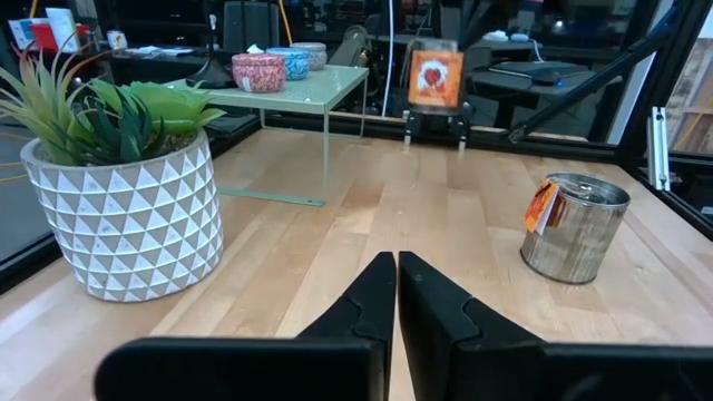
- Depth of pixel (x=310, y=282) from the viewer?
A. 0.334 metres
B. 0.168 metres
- A
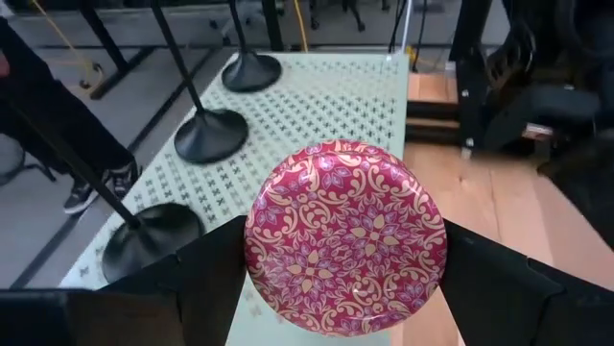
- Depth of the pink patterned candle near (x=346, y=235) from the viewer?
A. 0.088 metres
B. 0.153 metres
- A
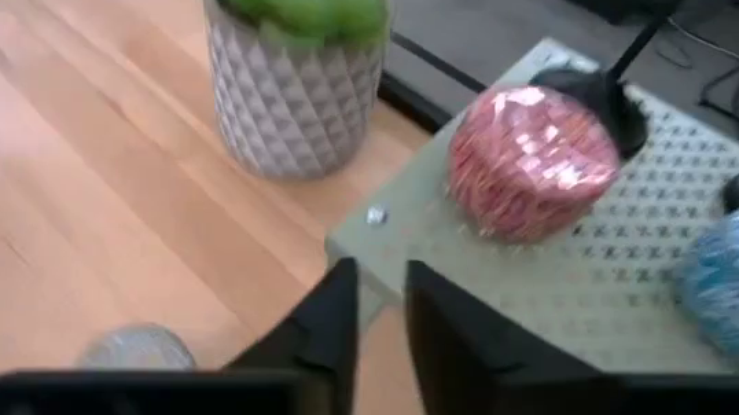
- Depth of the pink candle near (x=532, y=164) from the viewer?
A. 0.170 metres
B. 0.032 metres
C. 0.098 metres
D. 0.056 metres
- A
